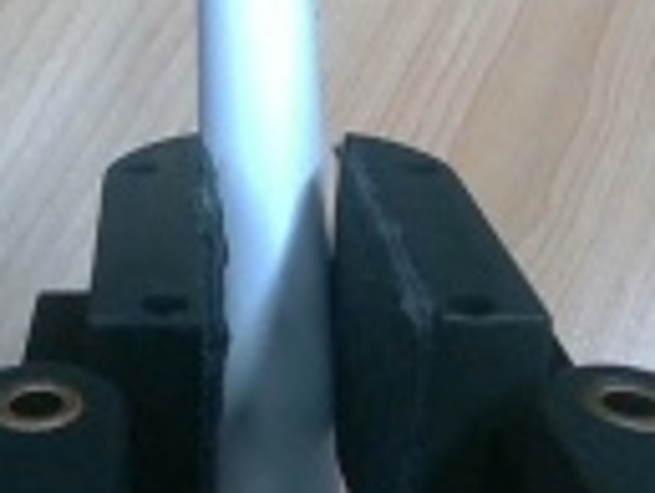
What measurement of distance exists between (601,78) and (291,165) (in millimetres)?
168

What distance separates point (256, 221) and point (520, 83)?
0.536 ft

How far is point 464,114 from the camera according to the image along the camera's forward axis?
0.245m

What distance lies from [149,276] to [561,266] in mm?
158

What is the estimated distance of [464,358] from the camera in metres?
0.078

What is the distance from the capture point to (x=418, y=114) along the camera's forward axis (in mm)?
244

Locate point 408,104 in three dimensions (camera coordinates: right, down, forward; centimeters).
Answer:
(1.7, -3.1, 24.5)

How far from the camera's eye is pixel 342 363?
0.317 feet

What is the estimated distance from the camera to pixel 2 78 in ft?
0.769

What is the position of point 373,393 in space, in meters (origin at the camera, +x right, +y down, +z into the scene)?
(0.003, 0.011, 0.088)

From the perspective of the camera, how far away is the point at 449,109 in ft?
0.805

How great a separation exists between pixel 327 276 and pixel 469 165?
141 millimetres

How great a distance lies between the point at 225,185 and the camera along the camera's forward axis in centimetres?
10.3

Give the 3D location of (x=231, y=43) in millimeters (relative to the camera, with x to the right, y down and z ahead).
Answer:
(-10, -20, 109)

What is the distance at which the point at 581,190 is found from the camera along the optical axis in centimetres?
23.9

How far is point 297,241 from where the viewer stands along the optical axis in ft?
0.329
